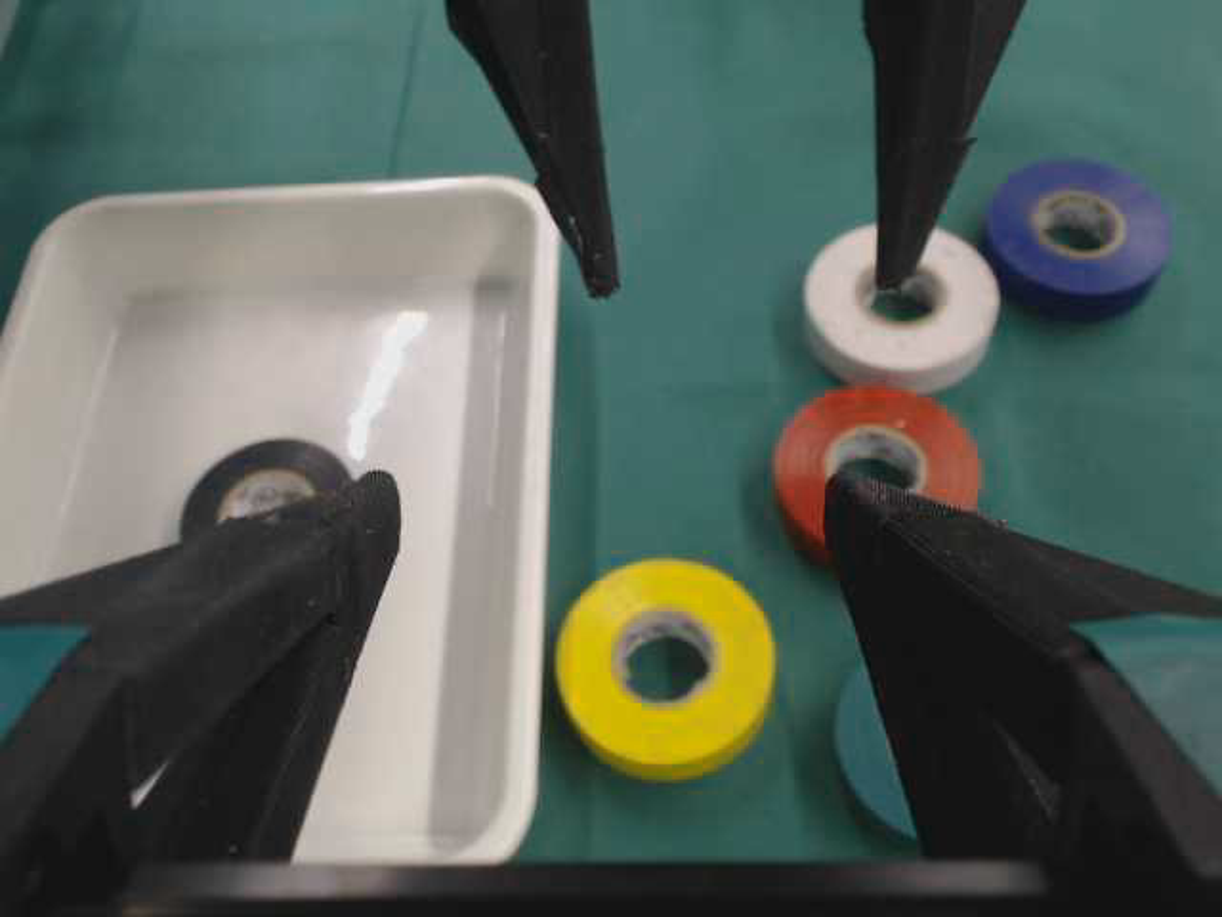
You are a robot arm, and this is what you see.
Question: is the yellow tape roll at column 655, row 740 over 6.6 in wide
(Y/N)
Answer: N

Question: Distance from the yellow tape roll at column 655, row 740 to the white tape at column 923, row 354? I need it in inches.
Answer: ~7.3 in

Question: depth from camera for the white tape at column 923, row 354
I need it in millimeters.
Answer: ~472 mm

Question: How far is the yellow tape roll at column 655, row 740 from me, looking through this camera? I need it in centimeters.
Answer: ~39.7 cm

